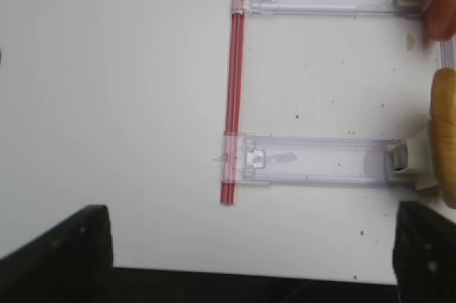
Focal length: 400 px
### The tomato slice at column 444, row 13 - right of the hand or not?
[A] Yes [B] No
[A] Yes

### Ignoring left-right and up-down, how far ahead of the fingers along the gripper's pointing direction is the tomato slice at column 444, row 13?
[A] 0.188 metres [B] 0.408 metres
[A] 0.188 metres

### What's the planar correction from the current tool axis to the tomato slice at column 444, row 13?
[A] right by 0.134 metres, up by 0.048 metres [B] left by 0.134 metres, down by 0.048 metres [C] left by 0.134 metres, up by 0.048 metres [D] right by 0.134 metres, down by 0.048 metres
[A] right by 0.134 metres, up by 0.048 metres

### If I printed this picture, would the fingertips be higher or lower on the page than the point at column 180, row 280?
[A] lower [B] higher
[B] higher

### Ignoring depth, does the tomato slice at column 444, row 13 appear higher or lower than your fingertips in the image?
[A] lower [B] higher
[B] higher

